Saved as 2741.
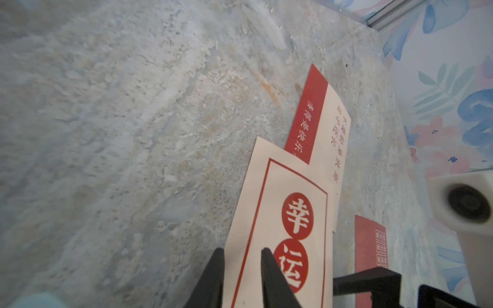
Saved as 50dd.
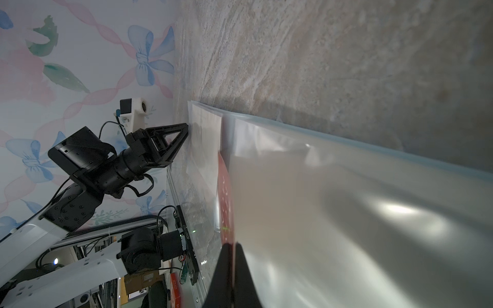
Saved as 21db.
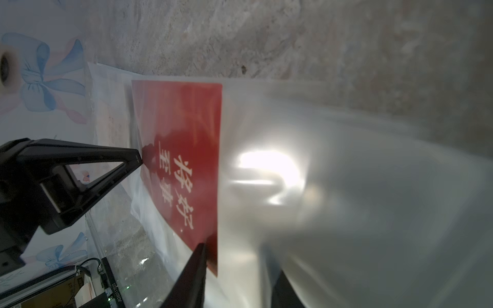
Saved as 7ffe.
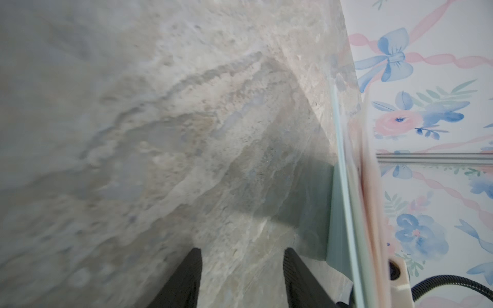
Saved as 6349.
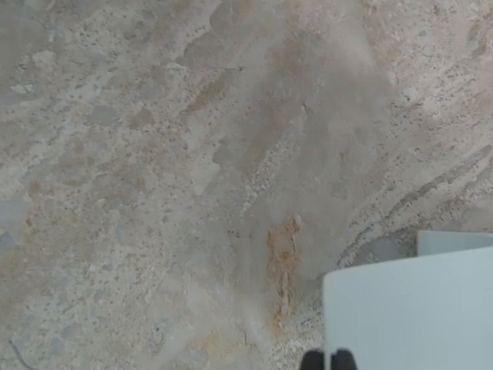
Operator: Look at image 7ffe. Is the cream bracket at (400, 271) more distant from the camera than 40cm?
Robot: Nope
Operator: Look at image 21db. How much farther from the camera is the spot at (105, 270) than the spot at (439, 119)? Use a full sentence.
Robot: Along the optical axis, the spot at (105, 270) is offset behind the spot at (439, 119) by 35.4cm.
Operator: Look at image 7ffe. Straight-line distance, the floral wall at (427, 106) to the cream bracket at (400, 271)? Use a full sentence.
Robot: The distance separating the floral wall at (427, 106) and the cream bracket at (400, 271) is roughly 53.9cm.
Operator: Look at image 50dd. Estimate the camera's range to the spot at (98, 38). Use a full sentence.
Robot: The spot at (98, 38) sits 42.7cm from the camera.
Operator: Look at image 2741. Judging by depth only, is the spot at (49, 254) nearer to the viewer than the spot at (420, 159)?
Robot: Yep
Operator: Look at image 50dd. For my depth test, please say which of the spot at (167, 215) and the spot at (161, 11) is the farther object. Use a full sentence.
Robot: Comparing the spot at (161, 11) and the spot at (167, 215), the more distant object is the spot at (167, 215).
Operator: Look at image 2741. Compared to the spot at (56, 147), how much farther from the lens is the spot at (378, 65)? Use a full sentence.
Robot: From the camera, the spot at (378, 65) is more distant than the spot at (56, 147) by 27.8cm.
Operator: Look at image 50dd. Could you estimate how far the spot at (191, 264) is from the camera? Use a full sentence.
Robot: Measured from the camera, the spot at (191, 264) is 41.2cm away.
